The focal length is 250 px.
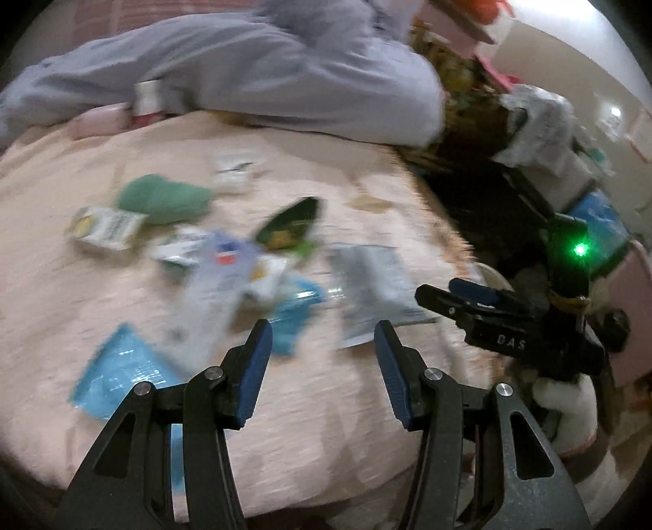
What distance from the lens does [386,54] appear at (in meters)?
0.326

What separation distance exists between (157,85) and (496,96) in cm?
141.0

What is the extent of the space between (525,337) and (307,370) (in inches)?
6.95

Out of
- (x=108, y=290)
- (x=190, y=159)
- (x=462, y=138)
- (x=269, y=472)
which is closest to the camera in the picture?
(x=269, y=472)

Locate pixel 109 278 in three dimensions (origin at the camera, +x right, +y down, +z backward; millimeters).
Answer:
(-226, 13, -195)

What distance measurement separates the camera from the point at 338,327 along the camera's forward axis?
236 millimetres

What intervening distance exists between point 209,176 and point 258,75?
0.183 metres

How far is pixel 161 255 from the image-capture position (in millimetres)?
199

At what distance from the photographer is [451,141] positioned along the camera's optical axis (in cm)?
106.3

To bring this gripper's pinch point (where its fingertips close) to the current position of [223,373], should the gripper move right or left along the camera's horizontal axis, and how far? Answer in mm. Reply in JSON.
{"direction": "left", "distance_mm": 34}

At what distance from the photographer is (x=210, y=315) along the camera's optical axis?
17.6 centimetres

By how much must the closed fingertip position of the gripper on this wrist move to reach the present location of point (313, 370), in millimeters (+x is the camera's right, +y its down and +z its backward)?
(-8, 56, -75)

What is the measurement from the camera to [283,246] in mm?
250

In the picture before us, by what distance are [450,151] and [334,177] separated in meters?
1.108

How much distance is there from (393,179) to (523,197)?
1021 mm

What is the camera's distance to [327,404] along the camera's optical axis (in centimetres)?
18.9

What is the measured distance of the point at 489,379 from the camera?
24.7 cm

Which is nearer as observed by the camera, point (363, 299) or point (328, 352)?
point (328, 352)

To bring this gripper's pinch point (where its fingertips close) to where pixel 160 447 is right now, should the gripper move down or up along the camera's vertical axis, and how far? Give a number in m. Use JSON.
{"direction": "down", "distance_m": 0.020}

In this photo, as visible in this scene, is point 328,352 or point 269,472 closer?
point 269,472

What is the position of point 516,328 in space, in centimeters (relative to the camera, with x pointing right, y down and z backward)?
(13.0, 4.2, -12.8)

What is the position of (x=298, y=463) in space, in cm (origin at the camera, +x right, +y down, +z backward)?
(-1.9, 15.6, -15.3)

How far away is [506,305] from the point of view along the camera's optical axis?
20.1 cm

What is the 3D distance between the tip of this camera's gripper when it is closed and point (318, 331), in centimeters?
10.3

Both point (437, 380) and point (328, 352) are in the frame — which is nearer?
point (437, 380)

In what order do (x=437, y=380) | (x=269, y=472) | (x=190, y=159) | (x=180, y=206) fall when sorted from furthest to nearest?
(x=190, y=159) → (x=180, y=206) → (x=269, y=472) → (x=437, y=380)

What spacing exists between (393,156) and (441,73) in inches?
30.44
